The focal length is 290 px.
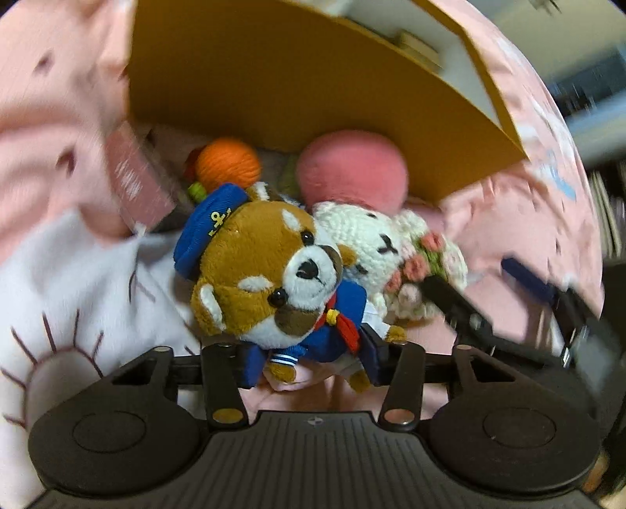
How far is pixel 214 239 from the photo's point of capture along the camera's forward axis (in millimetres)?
117

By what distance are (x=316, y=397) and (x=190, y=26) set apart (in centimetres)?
23.1

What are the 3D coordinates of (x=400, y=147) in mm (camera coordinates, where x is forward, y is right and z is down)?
(210, 67, -89)

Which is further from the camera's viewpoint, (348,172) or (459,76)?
(459,76)

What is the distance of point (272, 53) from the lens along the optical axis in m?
0.130

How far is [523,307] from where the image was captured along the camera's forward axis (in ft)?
0.662

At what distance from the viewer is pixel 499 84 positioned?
35.4 centimetres

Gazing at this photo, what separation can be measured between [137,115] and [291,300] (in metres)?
0.179

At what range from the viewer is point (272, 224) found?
115mm

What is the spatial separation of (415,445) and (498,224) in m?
0.295

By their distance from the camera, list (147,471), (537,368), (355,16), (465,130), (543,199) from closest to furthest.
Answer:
1. (147,471)
2. (537,368)
3. (465,130)
4. (355,16)
5. (543,199)

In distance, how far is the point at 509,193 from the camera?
0.319m

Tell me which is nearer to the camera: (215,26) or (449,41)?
(215,26)

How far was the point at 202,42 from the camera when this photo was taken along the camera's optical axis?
0.117 m

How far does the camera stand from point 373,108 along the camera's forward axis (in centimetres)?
17.1

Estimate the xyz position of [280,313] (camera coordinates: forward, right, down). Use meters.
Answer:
(0.117, -0.014, 0.021)

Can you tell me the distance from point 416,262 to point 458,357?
4.23 inches

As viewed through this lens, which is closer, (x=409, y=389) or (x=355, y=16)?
(x=409, y=389)

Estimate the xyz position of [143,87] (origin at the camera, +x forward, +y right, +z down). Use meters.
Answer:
(0.142, -0.112, -0.114)

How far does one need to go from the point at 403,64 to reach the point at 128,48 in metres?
0.160

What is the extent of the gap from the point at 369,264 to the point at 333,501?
0.474 feet

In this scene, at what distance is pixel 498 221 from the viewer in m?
0.275

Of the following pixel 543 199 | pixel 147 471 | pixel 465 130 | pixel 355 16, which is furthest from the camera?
pixel 543 199
